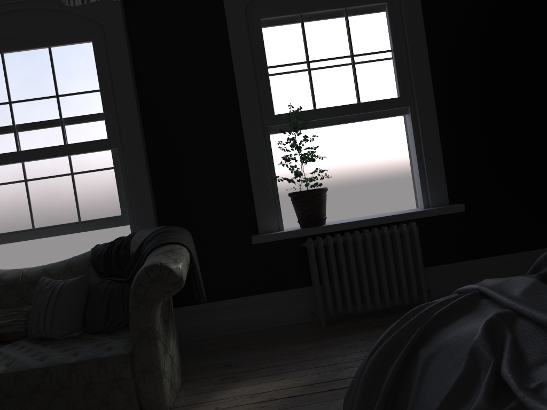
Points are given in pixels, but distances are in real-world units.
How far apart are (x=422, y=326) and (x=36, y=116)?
394 cm

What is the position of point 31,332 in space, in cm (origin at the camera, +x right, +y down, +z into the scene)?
(-179, 87, 350)

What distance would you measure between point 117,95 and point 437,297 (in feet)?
11.8

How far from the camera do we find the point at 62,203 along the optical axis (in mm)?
4432

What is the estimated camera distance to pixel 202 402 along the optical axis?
9.92 ft

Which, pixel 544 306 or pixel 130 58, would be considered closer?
pixel 544 306

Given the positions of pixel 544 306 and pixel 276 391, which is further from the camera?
pixel 276 391

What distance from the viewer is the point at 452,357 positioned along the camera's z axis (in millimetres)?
1668

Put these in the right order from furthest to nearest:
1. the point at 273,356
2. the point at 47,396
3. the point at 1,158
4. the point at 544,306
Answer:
the point at 1,158 → the point at 273,356 → the point at 47,396 → the point at 544,306

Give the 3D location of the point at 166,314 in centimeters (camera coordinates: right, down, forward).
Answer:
(-71, 67, 318)

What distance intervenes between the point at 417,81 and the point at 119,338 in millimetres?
3444

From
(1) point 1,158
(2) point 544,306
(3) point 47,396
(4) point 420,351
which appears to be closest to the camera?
(2) point 544,306

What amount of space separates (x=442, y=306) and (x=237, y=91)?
9.87ft

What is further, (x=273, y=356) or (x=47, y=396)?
(x=273, y=356)

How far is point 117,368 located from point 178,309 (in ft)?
5.48

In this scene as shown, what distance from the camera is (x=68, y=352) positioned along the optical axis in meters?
3.00

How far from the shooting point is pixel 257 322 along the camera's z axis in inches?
179

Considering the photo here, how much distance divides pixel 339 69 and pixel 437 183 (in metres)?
1.43

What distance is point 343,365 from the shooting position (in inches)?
130

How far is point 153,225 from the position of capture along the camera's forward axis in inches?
172

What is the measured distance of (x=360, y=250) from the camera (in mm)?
4241

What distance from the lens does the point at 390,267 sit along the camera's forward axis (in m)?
4.27

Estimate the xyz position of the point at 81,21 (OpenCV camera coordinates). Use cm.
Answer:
(-176, -178, 435)
